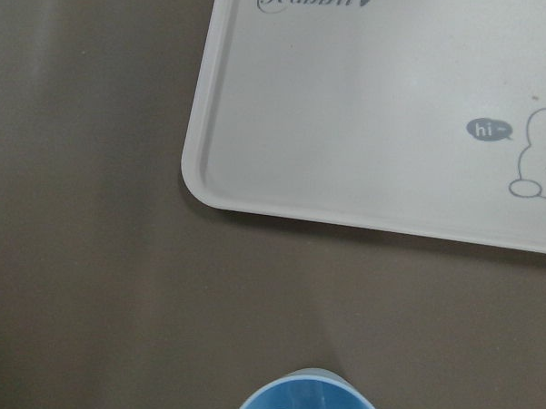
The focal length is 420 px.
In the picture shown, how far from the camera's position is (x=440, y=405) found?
0.251 metres

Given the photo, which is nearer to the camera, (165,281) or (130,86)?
(165,281)

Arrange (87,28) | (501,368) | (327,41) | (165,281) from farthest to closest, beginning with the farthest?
1. (87,28)
2. (327,41)
3. (165,281)
4. (501,368)

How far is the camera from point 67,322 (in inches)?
11.50

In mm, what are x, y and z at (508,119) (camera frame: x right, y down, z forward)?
(156, -57, 281)

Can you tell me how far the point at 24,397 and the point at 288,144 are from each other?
0.253m

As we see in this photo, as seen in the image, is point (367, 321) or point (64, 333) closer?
point (367, 321)

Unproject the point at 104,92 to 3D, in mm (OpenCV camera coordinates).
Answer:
(-131, -88, 327)

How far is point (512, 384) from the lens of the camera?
0.815ft

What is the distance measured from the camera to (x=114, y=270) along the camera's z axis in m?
0.296

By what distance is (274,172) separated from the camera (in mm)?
295

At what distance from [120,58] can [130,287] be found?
18.0cm

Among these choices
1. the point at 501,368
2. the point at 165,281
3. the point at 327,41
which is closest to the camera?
the point at 501,368

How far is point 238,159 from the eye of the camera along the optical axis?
30.1 centimetres

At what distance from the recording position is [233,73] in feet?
1.034

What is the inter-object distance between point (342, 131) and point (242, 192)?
8.2 centimetres

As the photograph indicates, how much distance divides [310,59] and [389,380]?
0.739 feet

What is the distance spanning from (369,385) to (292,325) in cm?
5.9

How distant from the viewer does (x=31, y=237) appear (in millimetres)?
310

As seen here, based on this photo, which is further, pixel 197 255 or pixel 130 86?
pixel 130 86

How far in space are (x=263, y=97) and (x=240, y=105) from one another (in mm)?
18

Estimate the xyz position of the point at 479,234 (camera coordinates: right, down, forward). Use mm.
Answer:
(130, 19, 266)

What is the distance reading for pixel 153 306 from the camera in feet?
0.941
